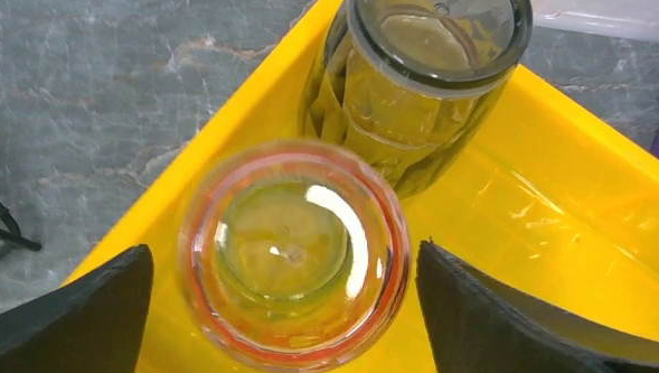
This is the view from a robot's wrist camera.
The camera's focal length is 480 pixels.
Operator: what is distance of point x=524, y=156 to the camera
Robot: It's about 11.0 in away.
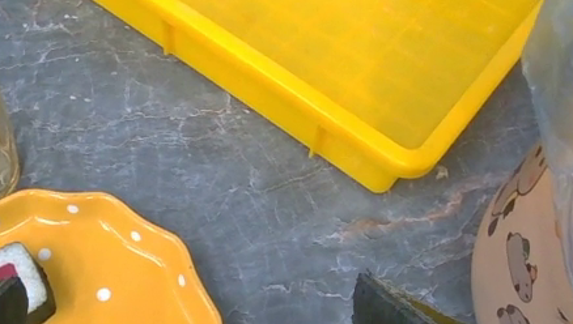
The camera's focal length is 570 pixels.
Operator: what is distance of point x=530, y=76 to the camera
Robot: It's about 8.1 in away.
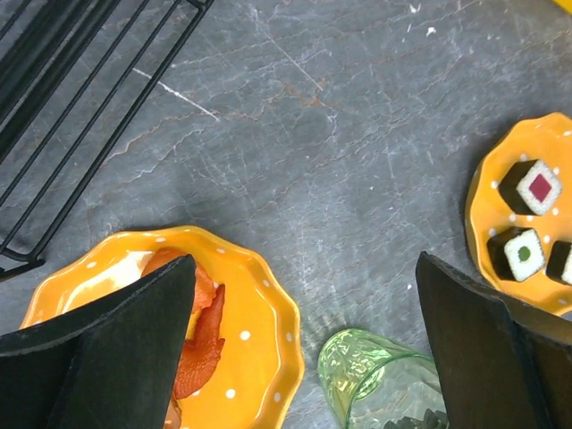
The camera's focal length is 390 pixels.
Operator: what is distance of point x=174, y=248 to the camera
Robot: It's about 11.1 in away.
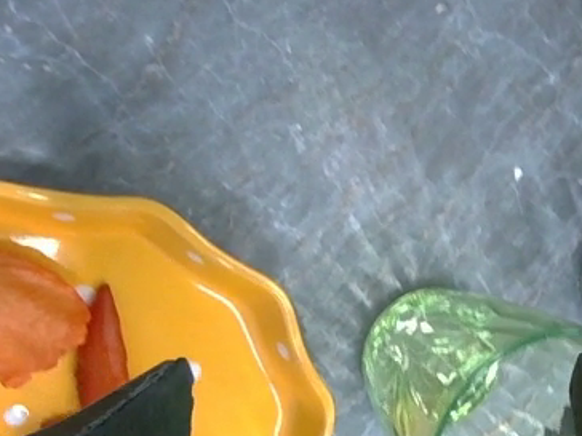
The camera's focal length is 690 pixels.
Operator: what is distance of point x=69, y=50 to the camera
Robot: It's about 9.4 in away.
